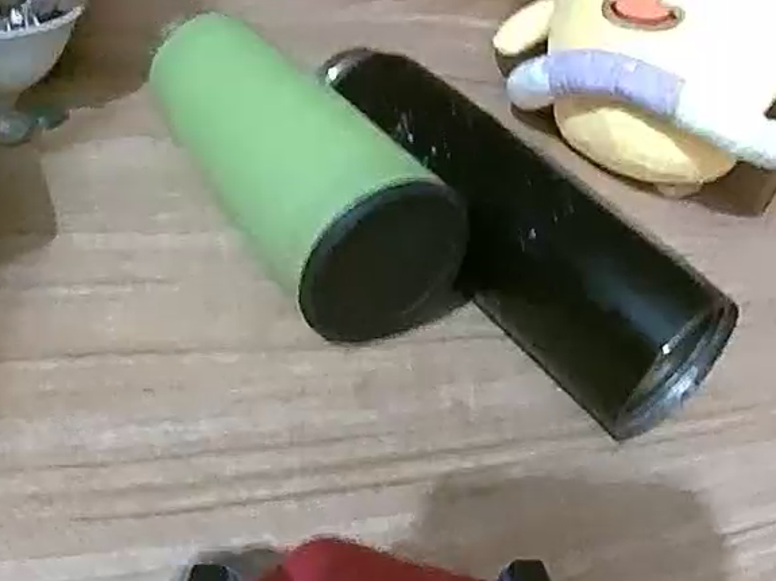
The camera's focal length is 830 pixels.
Query: Cutting a taut straight cable from the camera to each object, which object, the yellow plush toy or the green tumbler at (338, 210), gets the longer cable?
Result: The yellow plush toy
Query: Picture this frame reflected across its horizontal center line. On which side of the black tumbler at (622, 326), right or left, does the green tumbler at (338, 210) land?
Result: Left
Query: Would an on-camera flash light the yellow plush toy more strongly than the green tumbler at (338, 210)?
Result: No
Query: If the green tumbler at (338, 210) and the black tumbler at (622, 326) were packed into a tray keeping their left-to-right order from the photo, which end would the black tumbler at (622, 326) go in, right or left?
Result: Right
Query: Someone directly behind the camera, looking where it looks, wants to face the yellow plush toy. Should they turn left or right?
Result: Right
